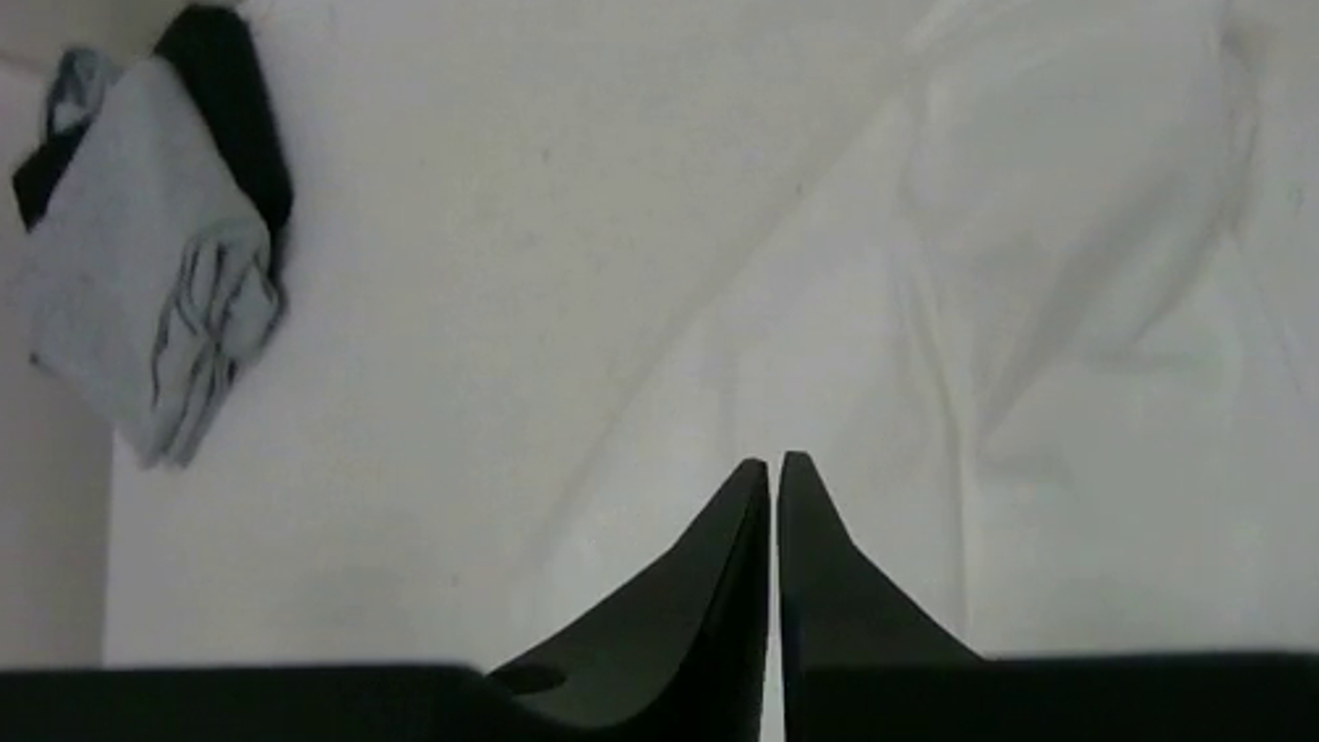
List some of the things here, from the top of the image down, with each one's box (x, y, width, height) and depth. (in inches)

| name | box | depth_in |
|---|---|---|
| black cloth | [155, 3, 139, 241] | 22.6 |
| gray cloth | [42, 47, 79, 92] | 25.6 |
| gray cloth | [18, 58, 263, 406] | 21.2 |
| black cloth | [10, 123, 77, 108] | 24.4 |

